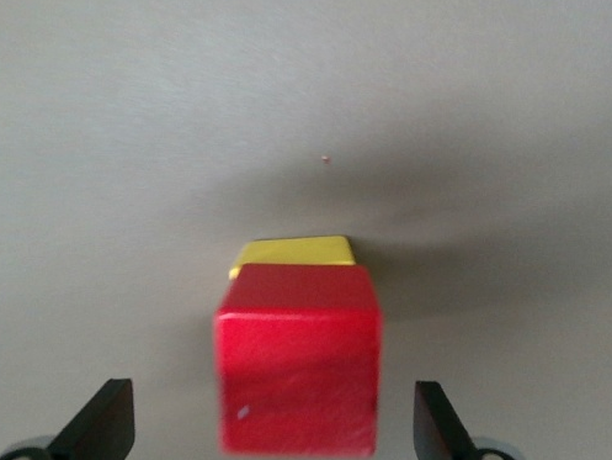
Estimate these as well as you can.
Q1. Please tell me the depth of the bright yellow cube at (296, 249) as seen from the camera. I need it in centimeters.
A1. 22.7 centimeters, roughly.

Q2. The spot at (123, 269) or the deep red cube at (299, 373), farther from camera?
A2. the spot at (123, 269)

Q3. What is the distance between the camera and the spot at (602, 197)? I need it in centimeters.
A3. Its depth is about 23.6 centimeters.

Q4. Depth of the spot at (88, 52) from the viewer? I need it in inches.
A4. 8.8 inches.

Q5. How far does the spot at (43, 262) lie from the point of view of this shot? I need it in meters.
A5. Close to 0.245 meters.

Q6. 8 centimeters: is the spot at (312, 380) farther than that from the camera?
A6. yes

